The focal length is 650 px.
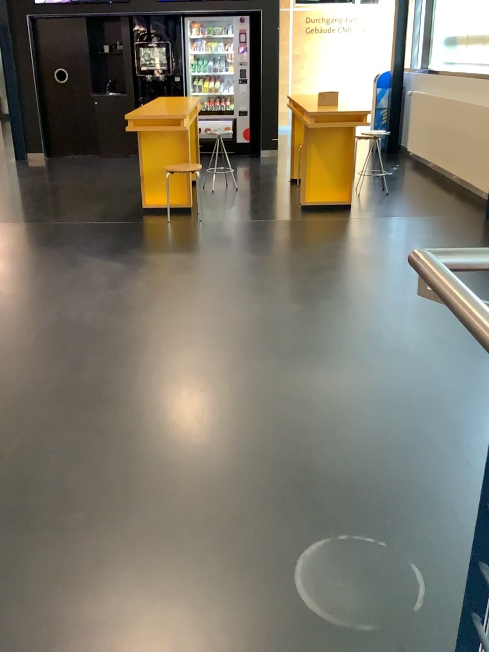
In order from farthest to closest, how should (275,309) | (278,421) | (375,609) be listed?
(275,309) → (278,421) → (375,609)

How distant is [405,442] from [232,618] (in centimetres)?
101

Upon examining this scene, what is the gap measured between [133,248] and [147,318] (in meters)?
1.39

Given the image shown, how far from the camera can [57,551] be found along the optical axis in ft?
6.15

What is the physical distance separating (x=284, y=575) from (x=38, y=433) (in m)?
1.15

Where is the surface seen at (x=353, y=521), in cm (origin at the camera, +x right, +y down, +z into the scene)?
(33, 60, 200)

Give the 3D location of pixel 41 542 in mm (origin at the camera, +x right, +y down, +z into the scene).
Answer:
(-598, 640, 1908)

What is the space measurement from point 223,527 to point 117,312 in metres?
1.92

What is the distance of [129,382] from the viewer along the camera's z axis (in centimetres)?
286

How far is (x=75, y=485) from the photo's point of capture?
7.12 feet

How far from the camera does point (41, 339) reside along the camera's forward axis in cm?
329

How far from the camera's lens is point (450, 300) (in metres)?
0.99

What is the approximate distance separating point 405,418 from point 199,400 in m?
0.83

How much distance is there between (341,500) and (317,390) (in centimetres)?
74

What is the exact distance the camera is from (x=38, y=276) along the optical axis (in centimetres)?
425

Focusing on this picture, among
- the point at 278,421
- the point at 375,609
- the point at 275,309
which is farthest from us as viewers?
the point at 275,309

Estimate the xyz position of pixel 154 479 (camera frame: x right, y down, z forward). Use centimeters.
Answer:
(-31, 52, 221)

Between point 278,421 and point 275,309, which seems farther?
point 275,309

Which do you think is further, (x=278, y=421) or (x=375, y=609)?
(x=278, y=421)

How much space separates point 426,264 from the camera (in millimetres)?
1162

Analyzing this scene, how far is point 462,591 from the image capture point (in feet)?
4.68

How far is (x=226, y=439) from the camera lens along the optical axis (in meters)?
2.44
